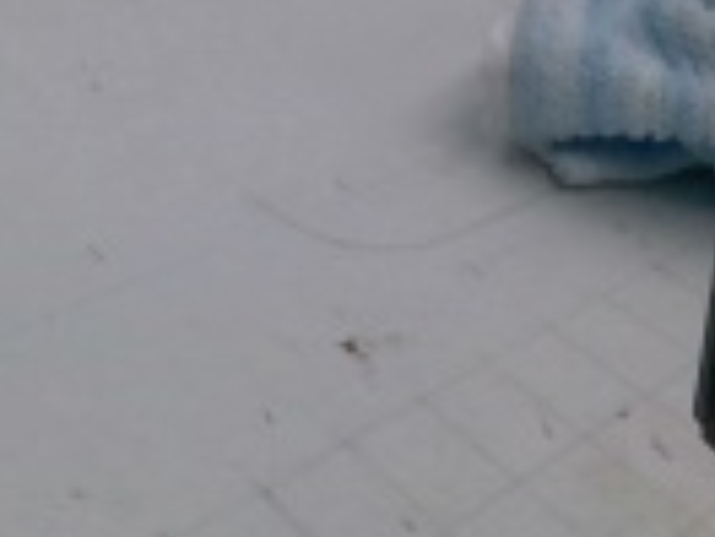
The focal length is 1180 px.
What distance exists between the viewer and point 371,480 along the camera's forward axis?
0.685ft

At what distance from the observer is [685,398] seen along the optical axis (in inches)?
9.56

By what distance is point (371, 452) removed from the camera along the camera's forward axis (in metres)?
0.214

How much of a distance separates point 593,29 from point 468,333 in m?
0.095

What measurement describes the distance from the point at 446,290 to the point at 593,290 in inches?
1.31

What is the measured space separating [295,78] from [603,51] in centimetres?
8.2

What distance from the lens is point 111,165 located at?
0.272 m

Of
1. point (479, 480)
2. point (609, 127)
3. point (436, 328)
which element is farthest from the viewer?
point (609, 127)

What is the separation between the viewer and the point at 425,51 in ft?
1.146

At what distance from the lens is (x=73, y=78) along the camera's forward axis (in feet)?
0.988

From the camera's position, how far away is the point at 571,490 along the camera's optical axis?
216 millimetres

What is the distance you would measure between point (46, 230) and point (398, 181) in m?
0.087

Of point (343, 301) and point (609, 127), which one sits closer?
point (343, 301)

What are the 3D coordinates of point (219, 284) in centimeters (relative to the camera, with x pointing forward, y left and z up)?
(24.3, 2.9, -0.3)

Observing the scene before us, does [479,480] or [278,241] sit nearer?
[479,480]

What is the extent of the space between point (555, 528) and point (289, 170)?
0.113 metres

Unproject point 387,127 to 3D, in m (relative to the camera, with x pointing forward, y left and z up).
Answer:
(0.308, -0.007, 0.037)

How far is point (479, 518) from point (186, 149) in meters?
0.121

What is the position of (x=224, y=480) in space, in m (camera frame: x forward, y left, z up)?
(0.202, 0.023, -0.036)

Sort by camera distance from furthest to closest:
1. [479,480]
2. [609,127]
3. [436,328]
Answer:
1. [609,127]
2. [436,328]
3. [479,480]

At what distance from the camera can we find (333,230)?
26.6 cm

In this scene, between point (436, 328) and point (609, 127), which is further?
point (609, 127)

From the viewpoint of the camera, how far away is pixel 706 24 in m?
0.295
